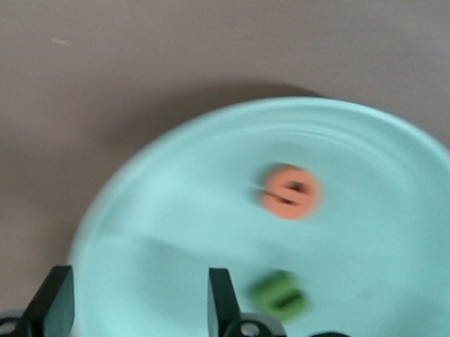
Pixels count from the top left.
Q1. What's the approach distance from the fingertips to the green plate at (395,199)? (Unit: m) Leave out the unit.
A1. 0.050

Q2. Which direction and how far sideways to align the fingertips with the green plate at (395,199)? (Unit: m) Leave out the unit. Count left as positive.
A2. -0.121

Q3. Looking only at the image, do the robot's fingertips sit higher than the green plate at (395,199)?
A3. no

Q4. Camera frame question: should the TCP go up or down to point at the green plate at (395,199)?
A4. up

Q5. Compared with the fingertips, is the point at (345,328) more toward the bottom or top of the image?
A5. bottom

